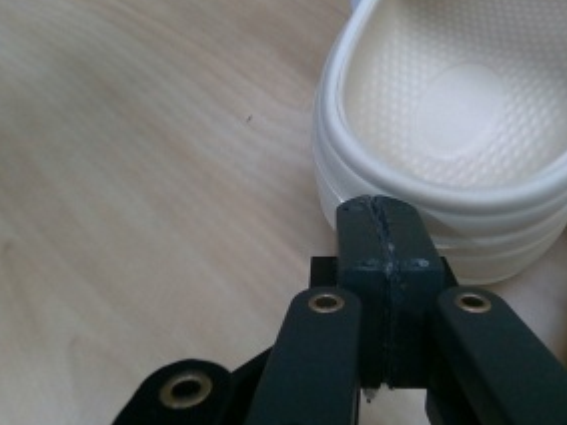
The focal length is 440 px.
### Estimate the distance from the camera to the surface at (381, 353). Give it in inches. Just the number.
3.2

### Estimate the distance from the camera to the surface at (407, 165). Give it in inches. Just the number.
4.9

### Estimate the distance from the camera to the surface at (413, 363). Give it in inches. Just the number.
3.1

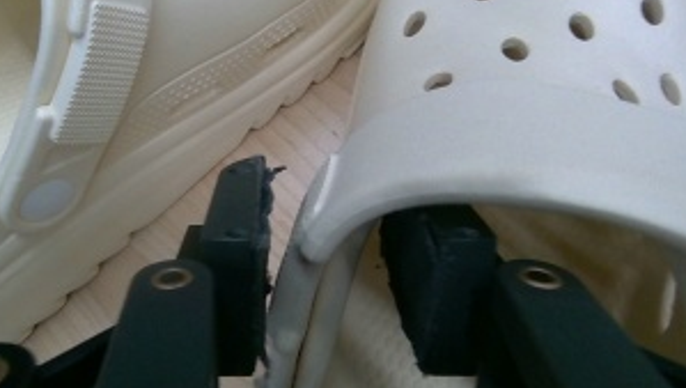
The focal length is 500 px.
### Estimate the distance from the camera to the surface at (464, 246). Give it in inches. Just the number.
3.0

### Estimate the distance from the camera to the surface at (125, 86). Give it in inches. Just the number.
4.8

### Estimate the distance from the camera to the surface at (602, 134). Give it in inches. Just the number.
3.2

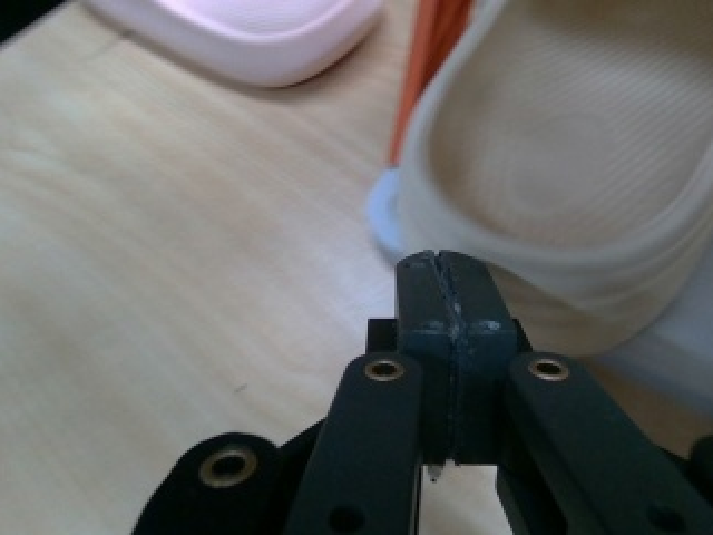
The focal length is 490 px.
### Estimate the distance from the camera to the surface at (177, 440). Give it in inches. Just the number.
6.4

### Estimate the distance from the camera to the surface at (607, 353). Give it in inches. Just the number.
5.4

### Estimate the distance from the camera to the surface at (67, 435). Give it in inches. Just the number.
6.8

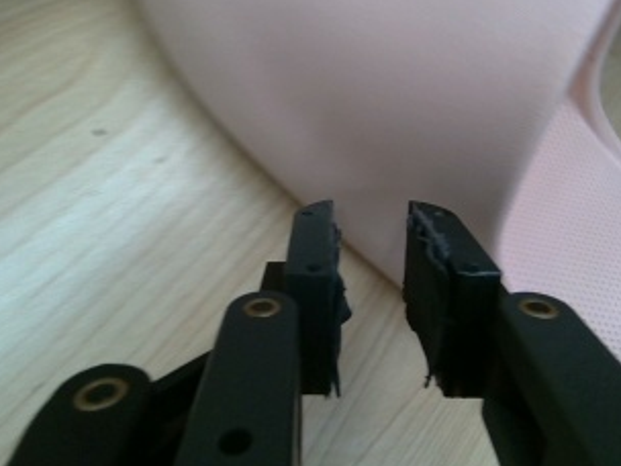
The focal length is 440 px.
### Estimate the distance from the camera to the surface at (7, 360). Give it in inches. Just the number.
4.1

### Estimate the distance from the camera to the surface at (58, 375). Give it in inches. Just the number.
4.2

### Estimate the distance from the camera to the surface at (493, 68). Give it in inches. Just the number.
3.4

